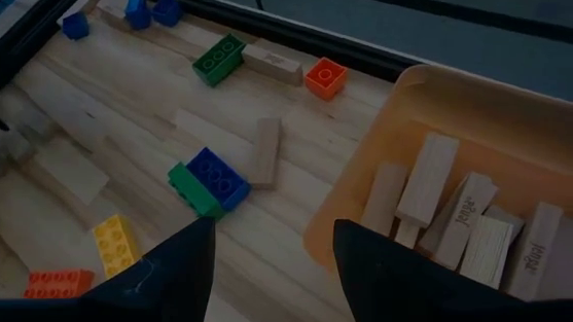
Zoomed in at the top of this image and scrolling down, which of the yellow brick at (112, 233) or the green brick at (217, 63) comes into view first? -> The green brick
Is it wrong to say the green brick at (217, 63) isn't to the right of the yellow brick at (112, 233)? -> Yes
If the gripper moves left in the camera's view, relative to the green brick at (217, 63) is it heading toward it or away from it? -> Toward it
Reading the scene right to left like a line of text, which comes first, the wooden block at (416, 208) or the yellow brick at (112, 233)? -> The wooden block
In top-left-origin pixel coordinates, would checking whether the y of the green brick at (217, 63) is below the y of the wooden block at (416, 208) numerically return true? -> Yes
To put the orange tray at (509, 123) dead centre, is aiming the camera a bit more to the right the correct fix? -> Yes
